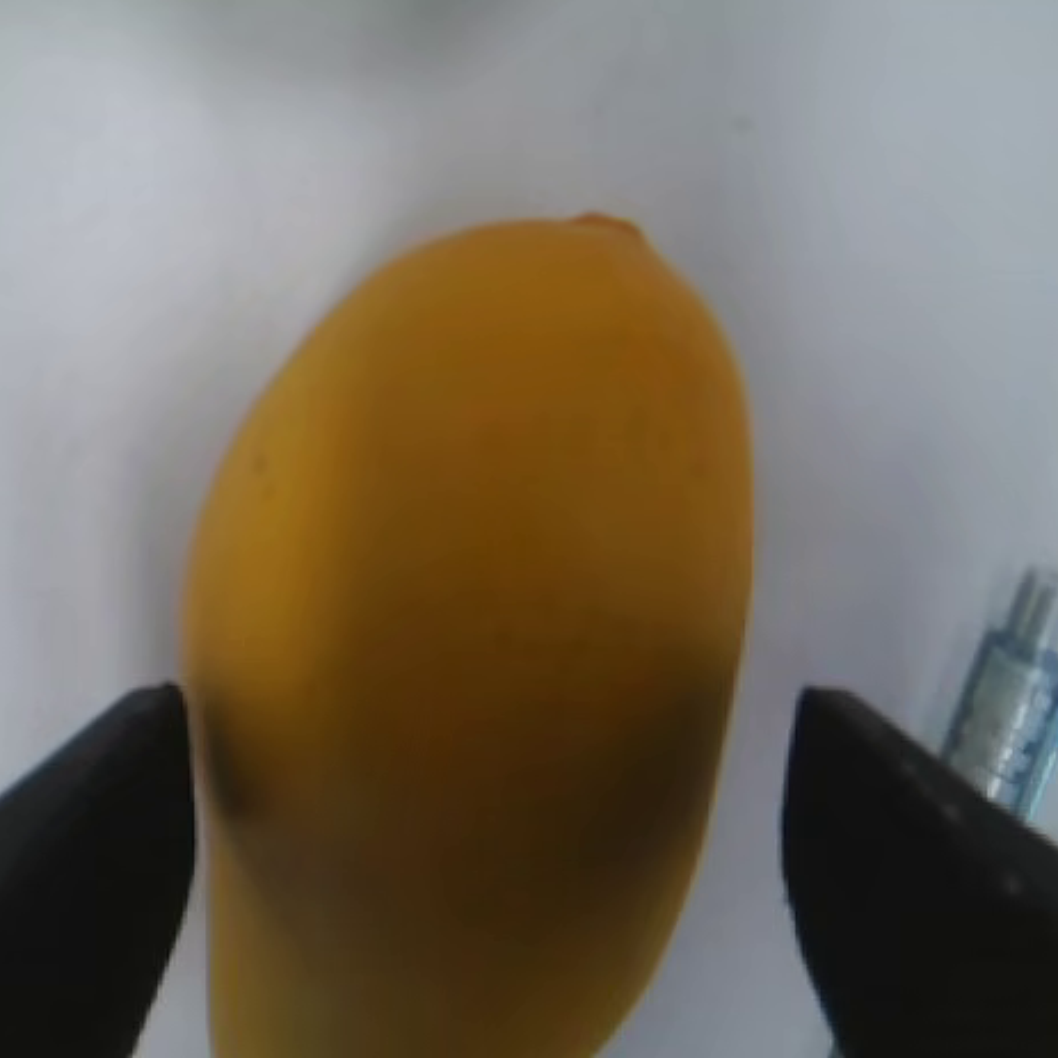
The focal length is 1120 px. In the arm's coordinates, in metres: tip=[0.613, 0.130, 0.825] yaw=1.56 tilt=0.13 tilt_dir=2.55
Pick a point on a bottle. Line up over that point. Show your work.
Bottle: pixel (1013, 720)
Where the gripper would land: (487, 801)
Gap right in the picture: about 0.080 m
Gap up in the picture: about -0.012 m (measured parallel to the ground, though from here the point appears above the landing spot)
Picture right, in the arm's axes = (cos(yaw), sin(yaw)) = (cos(1.56), sin(1.56)) = (0.011, 1.000)
Picture up, in the arm's axes = (-sin(yaw), cos(yaw)) = (-1.000, 0.011)
Move = gap right * picture right + gap up * picture up = 0.080 * (0.011, 1.000) + (-0.012) * (-1.000, 0.011) = (0.013, 0.080) m
New position = tip + move = (0.613, 0.130) + (0.013, 0.080) = (0.626, 0.210) m
Distance to move = sqrt(0.013^2 + 0.080^2) = 0.081 m
Already lined up (within 0.02 m)? 0.081 >= 0.02, so no
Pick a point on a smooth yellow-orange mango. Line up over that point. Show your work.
Smooth yellow-orange mango: pixel (469, 579)
Where the gripper would land: (487, 801)
Gap right in the picture: about -0.003 m
Gap up in the picture: about 0.028 m
Picture right, in the arm's axes = (cos(yaw), sin(yaw)) = (cos(1.56), sin(1.56)) = (0.011, 1.000)
Picture up, in the arm's axes = (-sin(yaw), cos(yaw)) = (-1.000, 0.011)
Move = gap right * picture right + gap up * picture up = -0.003 * (0.011, 1.000) + 0.028 * (-1.000, 0.011) = (-0.028, -0.003) m
New position = tip + move = (0.613, 0.130) + (-0.028, -0.003) = (0.585, 0.127) m
Distance to move = sqrt((-0.028)^2 + (-0.003)^2) = 0.028 m
Already lined up (within 0.02 m)? 0.028 >= 0.02, so no
